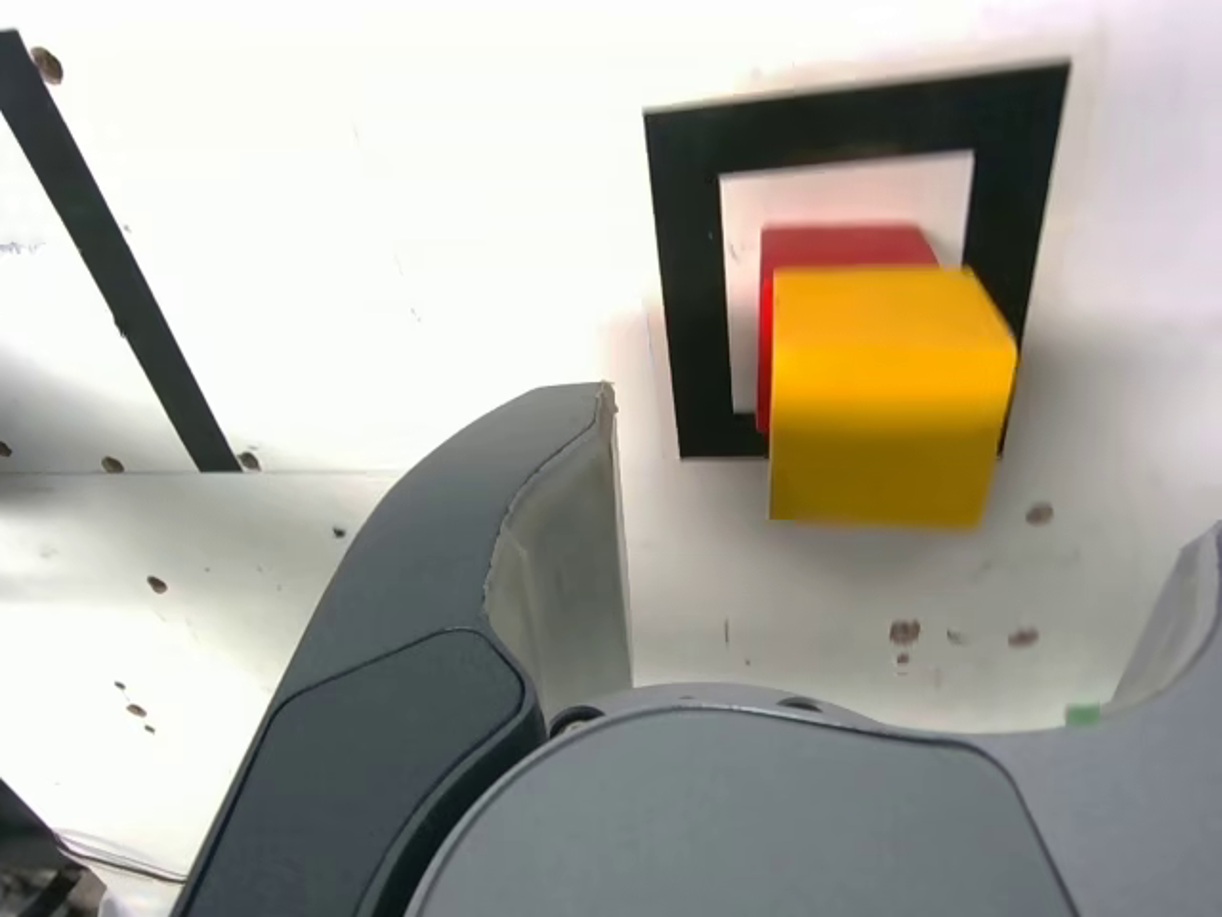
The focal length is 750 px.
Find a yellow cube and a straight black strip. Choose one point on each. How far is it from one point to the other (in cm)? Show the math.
Yellow cube: at (892, 358), depth ≈ 13.5 cm
Straight black strip: at (35, 123), depth ≈ 22.0 cm
Offset in the image plane ≈ 23.6 cm
Depth offset = 22.0 − 13.5 = 8.5 cm
Distance = √(offset in the image plane² + depth offset²) = √(23.6² + 8.5²) = 25.1 cm
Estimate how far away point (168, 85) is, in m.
0.206
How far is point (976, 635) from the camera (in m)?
0.264
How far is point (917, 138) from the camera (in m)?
0.179
